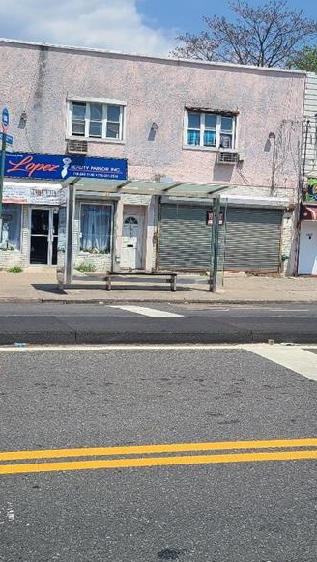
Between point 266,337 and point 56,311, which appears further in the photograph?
point 56,311

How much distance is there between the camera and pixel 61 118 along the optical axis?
2395 cm

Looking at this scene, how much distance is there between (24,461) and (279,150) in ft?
74.5

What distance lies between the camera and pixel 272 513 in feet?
13.7

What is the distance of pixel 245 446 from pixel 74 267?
1429cm

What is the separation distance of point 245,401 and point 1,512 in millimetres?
3151

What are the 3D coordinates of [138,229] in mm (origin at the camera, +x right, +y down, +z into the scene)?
(-699, -1824, 25452)

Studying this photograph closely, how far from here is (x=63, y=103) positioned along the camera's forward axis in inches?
945

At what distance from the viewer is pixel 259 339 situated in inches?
399

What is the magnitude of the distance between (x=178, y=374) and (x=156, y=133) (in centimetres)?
1820

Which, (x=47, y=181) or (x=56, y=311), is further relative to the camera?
(x=47, y=181)

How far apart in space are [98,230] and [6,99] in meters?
5.21

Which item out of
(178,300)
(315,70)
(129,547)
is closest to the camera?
(129,547)

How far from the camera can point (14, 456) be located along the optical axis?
496 cm

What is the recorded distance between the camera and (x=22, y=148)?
2369 centimetres

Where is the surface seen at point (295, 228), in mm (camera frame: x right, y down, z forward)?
(5027, -1938, 26591)

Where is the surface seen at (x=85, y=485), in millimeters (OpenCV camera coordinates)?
(-455, 1274, 4509)

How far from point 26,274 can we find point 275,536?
20.2 metres

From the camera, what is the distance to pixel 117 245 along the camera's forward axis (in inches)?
999

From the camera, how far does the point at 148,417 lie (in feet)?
19.8

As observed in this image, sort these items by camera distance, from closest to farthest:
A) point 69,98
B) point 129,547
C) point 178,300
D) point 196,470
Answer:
1. point 129,547
2. point 196,470
3. point 178,300
4. point 69,98

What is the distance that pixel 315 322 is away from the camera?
11838 mm

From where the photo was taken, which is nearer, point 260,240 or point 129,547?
point 129,547
